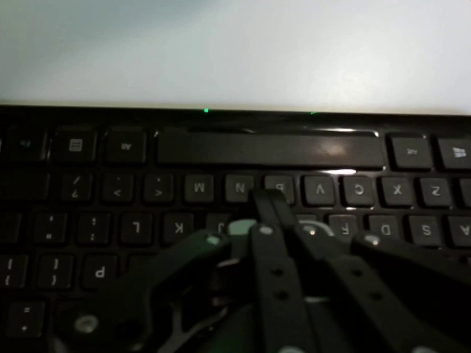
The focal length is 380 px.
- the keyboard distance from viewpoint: 18 cm.
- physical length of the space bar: 11 cm.
